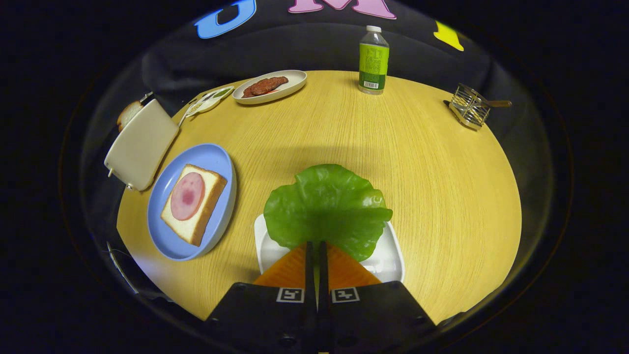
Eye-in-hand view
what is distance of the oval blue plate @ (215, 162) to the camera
roughly 0.216 m

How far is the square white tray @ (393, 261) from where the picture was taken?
roughly 0.139 m

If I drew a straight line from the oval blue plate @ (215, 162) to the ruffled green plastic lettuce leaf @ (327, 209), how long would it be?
roughly 0.192 m

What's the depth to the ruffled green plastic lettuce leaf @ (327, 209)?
roughly 0.161 m

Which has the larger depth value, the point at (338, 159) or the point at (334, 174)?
the point at (338, 159)

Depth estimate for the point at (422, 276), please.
roughly 0.127 m

